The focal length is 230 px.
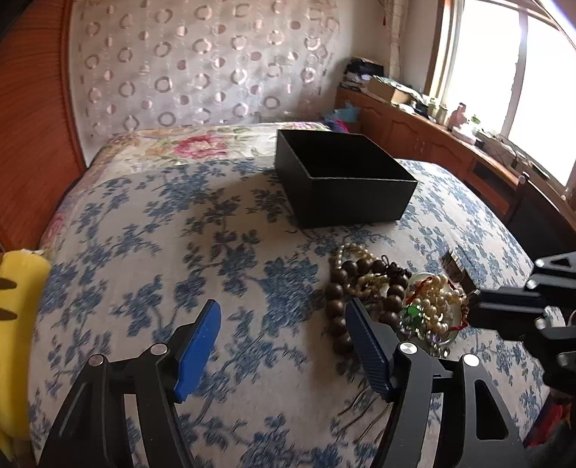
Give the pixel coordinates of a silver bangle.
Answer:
[441,336]

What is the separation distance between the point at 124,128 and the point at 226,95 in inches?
37.54

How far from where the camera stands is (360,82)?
1.748m

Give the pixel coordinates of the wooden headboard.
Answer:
(23,137)

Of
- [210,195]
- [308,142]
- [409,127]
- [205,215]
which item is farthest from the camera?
[409,127]

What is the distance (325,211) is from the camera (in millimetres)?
215

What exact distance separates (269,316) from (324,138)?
0.237m

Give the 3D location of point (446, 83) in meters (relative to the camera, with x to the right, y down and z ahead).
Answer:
(1.385, -1.341, 1.361)

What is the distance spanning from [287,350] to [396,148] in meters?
1.761

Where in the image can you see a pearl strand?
(436, 300)

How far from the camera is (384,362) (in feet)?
0.224

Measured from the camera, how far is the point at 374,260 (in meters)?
0.204

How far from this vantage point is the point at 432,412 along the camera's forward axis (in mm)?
105

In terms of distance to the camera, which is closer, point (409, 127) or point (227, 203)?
point (227, 203)

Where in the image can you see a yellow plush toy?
(8,327)

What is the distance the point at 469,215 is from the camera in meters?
0.303

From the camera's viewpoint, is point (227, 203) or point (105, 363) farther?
point (227, 203)

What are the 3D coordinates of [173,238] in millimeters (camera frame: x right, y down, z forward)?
(-107, 4, 200)

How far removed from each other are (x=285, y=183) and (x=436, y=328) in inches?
8.21

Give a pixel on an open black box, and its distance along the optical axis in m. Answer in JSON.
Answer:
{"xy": [345, 183], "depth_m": 0.196}

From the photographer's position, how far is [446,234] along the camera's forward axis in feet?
0.833

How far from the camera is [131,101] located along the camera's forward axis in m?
1.387
